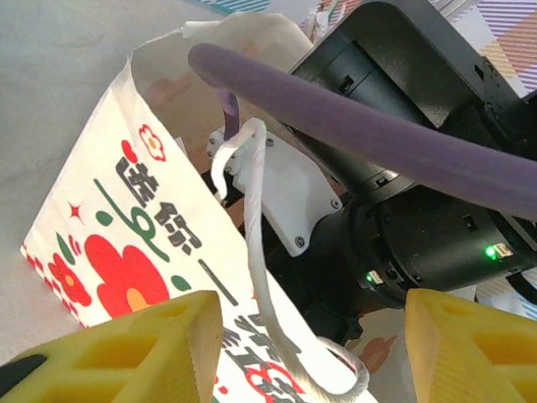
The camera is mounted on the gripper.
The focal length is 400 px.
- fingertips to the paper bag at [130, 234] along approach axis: 90 mm
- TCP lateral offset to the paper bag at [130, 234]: Left by 87 mm
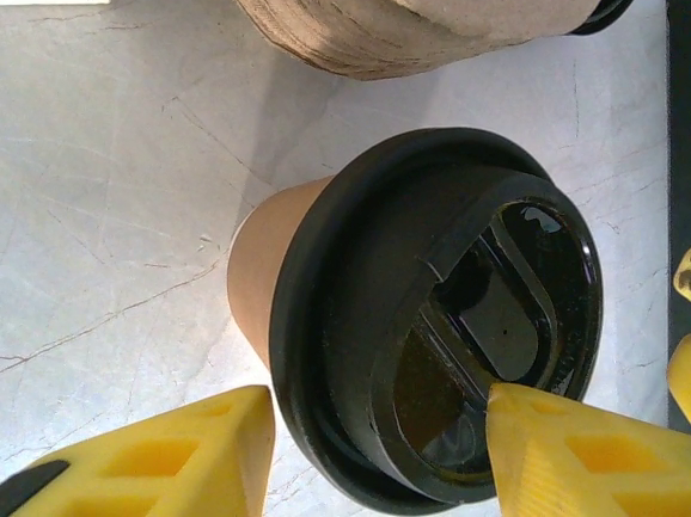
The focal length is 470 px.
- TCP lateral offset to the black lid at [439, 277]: Right by 11 mm
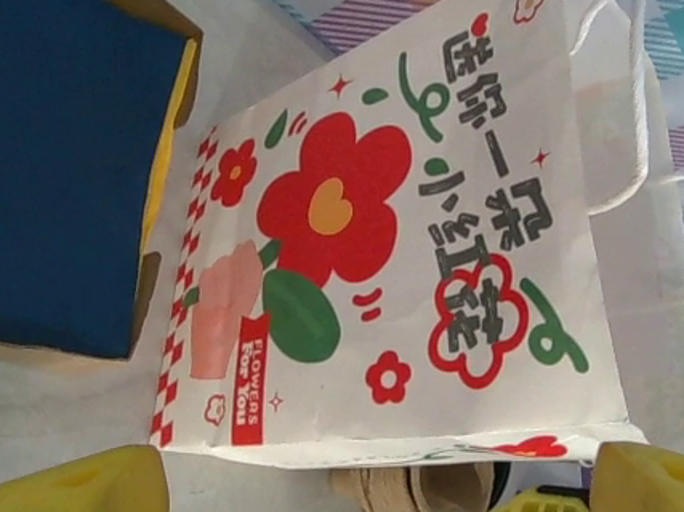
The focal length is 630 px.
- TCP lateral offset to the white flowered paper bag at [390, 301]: Right by 7 mm
